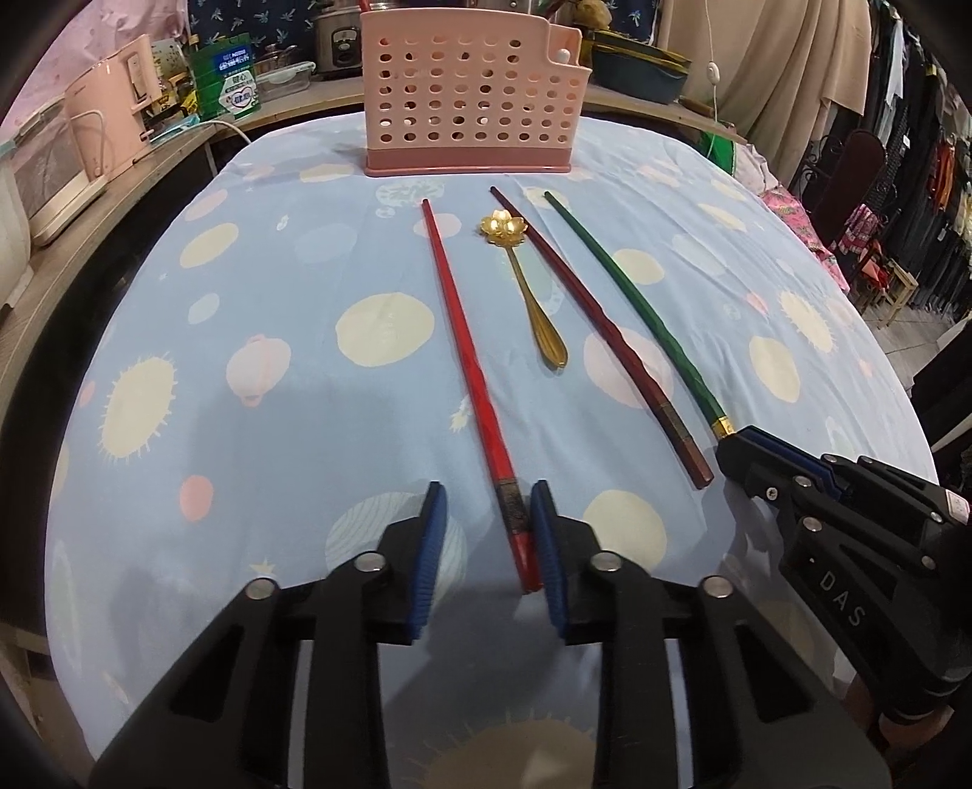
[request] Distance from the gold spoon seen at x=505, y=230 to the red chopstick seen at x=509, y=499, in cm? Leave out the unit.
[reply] 15.6
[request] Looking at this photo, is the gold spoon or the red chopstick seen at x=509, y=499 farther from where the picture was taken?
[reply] gold spoon
